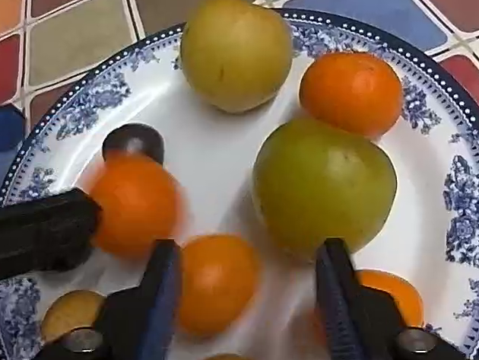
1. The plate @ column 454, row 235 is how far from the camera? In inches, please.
6.0 inches
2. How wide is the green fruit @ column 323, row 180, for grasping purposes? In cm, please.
4.5 centimetres
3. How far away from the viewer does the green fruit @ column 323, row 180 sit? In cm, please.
13.6 centimetres
